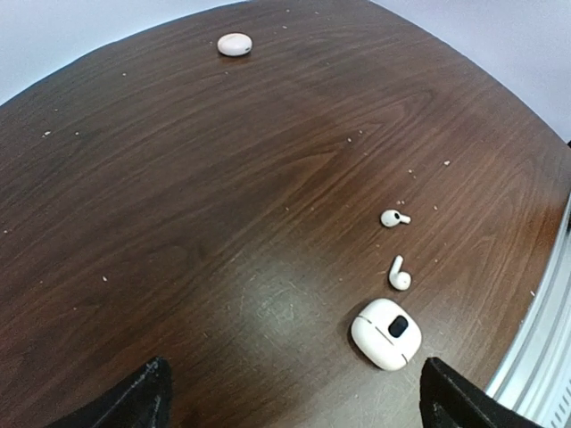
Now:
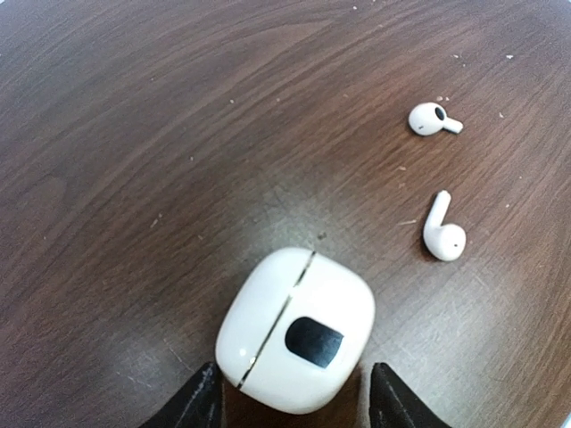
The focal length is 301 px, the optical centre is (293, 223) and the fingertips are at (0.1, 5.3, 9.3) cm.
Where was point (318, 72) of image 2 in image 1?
[331, 190]
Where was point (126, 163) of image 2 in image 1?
[229, 242]
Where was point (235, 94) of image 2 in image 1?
[288, 204]
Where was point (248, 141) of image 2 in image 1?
[299, 233]
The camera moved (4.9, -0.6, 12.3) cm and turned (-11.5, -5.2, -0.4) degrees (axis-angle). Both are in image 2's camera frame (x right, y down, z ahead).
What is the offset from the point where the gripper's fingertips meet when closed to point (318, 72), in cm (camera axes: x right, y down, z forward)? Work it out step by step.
Same point in image 1: (331, 190)
Lens distortion: too large to triangulate
Estimated depth ≈ 14.5 cm
Right of the camera ≈ 1.3 cm
Down from the camera ≈ -8.0 cm
From the fingertips = (right, down, depth) - fingertips = (1.3, -8.0, 14.5) - (0.1, 5.3, 9.3) = (1.2, -13.3, 5.2) cm
Between the fingers? no
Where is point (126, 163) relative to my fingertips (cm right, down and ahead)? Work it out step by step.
Same point in image 1: (229, 242)
Lens distortion: too large to triangulate
Estimated depth ≈ 12.6 cm
Right of the camera ≈ -7.9 cm
Down from the camera ≈ -2.8 cm
From the fingertips = (right, down, depth) - fingertips = (-7.9, -2.8, 12.6) - (0.1, 5.3, 9.3) = (-8.0, -8.1, 3.3) cm
Between the fingers? no
